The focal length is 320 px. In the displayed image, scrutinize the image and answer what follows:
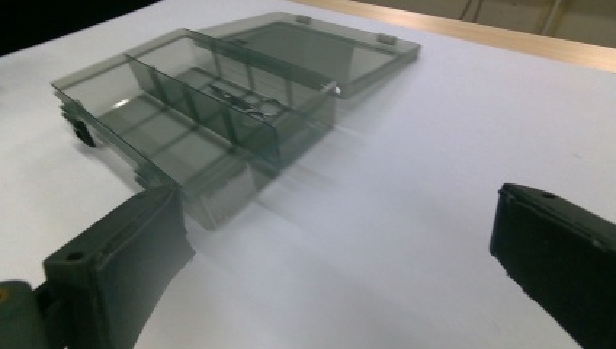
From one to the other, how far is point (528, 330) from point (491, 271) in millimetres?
29

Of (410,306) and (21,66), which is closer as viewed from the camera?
(410,306)

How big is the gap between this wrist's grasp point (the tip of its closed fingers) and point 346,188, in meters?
0.094

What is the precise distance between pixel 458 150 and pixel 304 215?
0.389ft

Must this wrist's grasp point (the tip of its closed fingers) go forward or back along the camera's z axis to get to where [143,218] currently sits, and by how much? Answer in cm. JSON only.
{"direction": "back", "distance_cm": 4.2}

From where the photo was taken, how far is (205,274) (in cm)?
17.1

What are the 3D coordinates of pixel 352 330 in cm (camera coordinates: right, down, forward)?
(2.1, 7.2, 14.6)

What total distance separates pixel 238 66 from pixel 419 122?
16.8 cm

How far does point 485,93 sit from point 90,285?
0.293 meters

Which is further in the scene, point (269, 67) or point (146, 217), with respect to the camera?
point (269, 67)

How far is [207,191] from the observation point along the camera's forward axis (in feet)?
0.547

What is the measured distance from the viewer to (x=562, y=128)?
226mm

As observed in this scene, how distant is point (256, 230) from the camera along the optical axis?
18.9 centimetres

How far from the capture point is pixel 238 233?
188mm

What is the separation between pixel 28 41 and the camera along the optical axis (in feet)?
1.540

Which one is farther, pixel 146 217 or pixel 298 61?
pixel 298 61

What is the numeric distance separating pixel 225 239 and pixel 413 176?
0.410 ft

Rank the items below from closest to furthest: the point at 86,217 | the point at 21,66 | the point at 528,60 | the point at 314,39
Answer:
the point at 86,217 → the point at 528,60 → the point at 314,39 → the point at 21,66

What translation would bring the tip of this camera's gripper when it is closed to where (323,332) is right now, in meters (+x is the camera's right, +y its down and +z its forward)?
(-0.001, 0.065, 0.034)

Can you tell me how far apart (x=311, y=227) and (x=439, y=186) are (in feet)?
0.281

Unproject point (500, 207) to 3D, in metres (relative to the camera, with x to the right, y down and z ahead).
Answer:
(0.053, 0.009, 0.085)

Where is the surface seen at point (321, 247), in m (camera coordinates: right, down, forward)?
(0.008, 0.041, 0.177)

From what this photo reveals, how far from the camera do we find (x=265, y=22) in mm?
409

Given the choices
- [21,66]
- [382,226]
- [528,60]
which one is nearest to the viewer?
[382,226]

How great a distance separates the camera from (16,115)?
30.4cm

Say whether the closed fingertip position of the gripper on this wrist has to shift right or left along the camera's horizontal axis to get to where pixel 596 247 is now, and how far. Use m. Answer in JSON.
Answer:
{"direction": "right", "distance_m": 0.047}

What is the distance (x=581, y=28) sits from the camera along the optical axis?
3.442 feet
